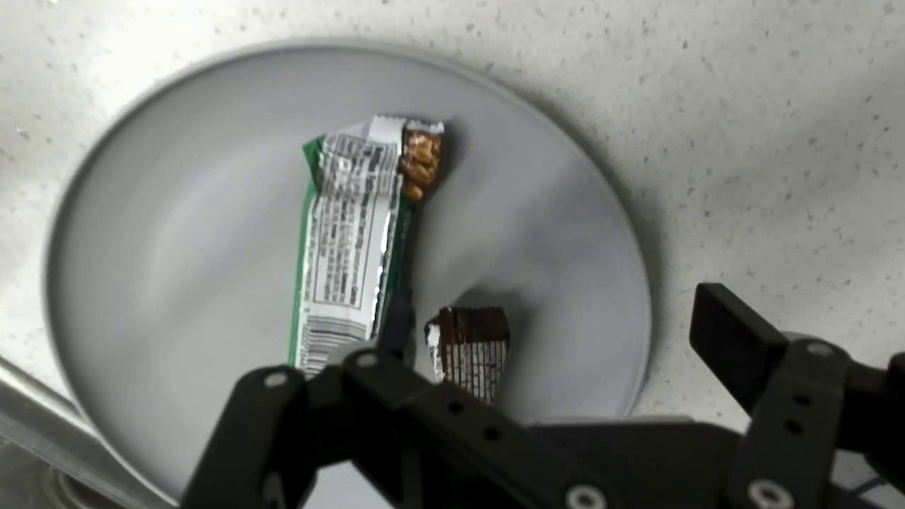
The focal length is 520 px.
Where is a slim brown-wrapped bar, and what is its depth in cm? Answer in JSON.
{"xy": [466, 334], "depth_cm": 21.8}
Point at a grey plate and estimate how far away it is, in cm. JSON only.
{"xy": [174, 239], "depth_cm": 22.3}
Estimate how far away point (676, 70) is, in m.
0.201
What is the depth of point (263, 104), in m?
0.198
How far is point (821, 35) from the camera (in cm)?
19.7
